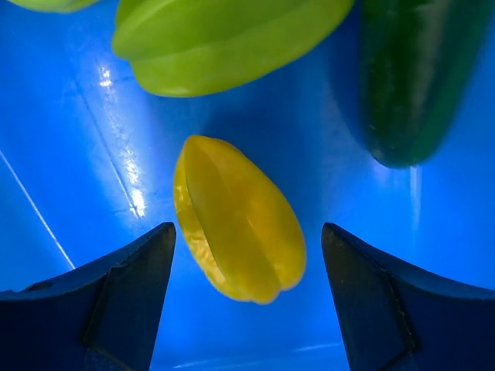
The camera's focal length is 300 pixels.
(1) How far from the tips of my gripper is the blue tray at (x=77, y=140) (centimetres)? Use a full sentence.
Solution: The blue tray at (x=77, y=140) lies roughly 11 centimetres from the fingertips.
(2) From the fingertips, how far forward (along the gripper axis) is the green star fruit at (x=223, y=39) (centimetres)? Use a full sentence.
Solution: The fingertips would draw level with the green star fruit at (x=223, y=39) after a forward move of 3 centimetres.
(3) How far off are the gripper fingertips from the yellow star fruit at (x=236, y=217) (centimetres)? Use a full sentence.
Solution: The gap between the jaw tips and the yellow star fruit at (x=236, y=217) is about 1 centimetre.
